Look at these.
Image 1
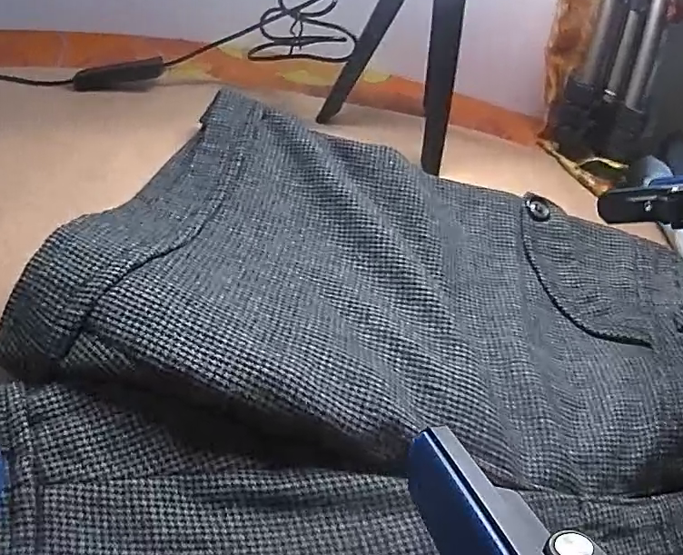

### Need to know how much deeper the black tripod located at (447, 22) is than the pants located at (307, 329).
10.7 cm

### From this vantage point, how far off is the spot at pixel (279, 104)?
38.2 cm

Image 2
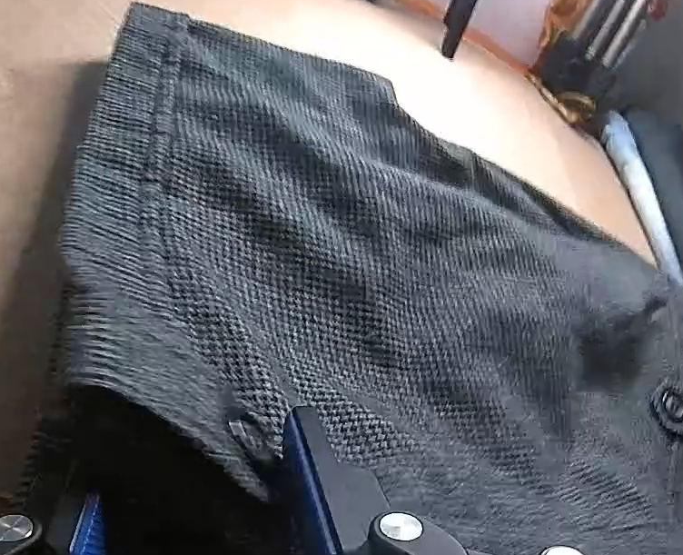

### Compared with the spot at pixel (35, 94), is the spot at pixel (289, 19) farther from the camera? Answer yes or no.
yes

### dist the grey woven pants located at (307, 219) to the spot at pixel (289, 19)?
22.4 cm

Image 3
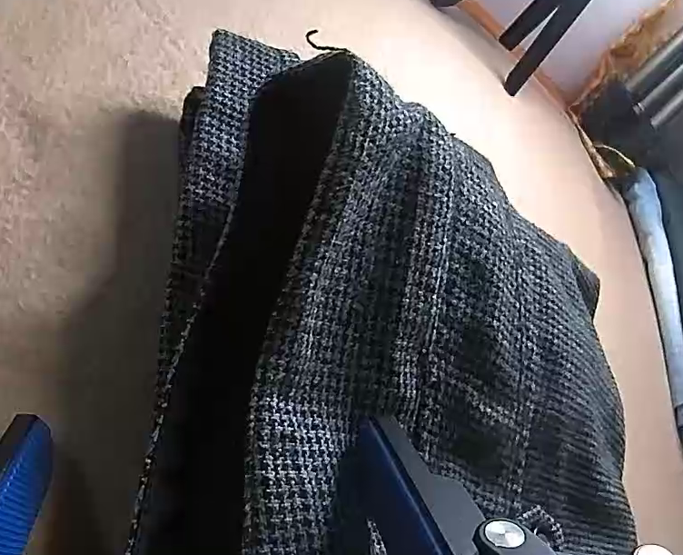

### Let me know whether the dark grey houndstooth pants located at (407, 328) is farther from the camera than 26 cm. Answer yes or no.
no

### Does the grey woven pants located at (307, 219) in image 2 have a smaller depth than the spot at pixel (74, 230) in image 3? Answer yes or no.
no

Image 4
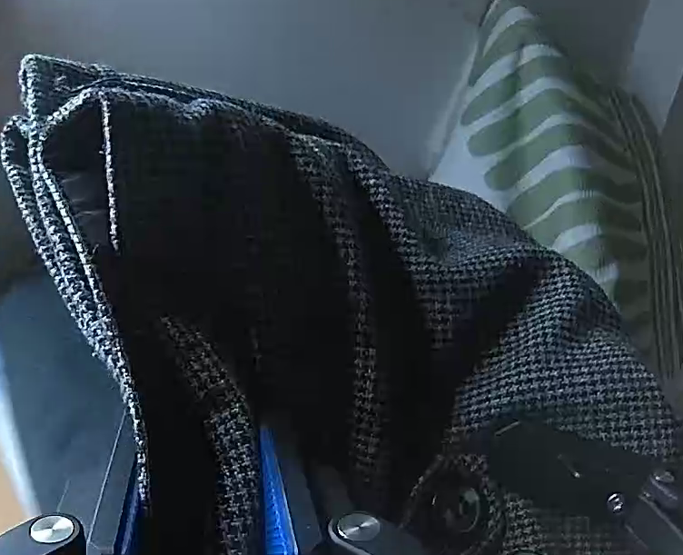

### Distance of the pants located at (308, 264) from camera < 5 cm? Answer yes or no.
no

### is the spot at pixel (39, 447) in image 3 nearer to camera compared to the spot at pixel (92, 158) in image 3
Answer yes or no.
yes

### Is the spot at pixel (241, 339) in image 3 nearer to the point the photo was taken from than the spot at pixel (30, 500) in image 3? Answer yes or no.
no

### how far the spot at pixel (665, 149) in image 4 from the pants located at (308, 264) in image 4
96.7 cm

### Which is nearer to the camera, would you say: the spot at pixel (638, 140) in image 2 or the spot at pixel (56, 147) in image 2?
the spot at pixel (56, 147) in image 2

